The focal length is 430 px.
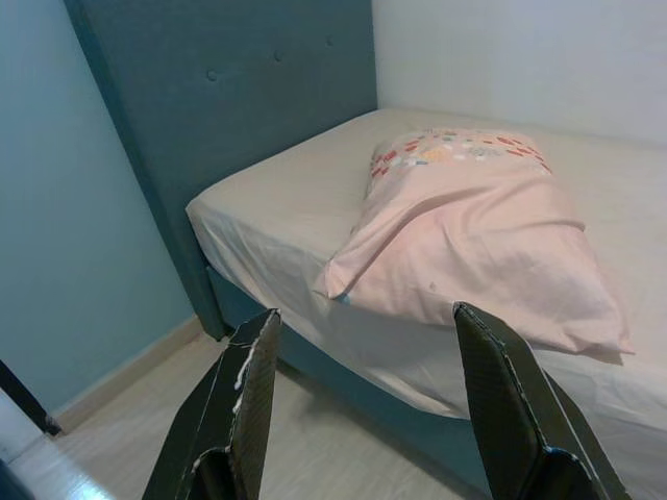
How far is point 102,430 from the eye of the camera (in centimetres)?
99.8

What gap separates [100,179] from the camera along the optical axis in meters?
0.910

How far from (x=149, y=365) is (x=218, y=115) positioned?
668mm

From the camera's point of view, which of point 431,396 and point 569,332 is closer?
point 569,332

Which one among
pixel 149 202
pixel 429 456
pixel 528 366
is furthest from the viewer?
pixel 149 202

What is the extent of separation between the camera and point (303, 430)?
0.957 metres

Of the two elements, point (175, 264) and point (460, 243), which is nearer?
point (460, 243)

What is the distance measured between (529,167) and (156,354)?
99.6 cm

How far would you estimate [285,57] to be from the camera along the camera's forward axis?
1.083 metres

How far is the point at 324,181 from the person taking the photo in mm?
959

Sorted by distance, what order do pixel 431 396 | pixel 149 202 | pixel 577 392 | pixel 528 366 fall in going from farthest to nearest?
pixel 149 202, pixel 431 396, pixel 577 392, pixel 528 366

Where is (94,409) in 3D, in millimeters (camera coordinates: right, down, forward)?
(-595, 390, 1033)

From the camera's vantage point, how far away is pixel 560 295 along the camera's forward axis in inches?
20.42

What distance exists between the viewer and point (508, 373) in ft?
0.266

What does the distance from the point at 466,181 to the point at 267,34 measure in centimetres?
68.4

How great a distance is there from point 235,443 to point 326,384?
895 mm

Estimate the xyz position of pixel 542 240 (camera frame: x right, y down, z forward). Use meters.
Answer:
(0.259, -0.012, 0.542)

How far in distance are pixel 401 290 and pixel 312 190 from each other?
0.439m

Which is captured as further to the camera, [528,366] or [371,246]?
[371,246]

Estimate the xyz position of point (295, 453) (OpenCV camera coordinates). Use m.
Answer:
(-0.092, 0.438, 0.915)

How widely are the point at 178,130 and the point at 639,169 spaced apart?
1.001m

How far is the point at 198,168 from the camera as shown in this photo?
3.238ft

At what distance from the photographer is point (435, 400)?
0.670 meters
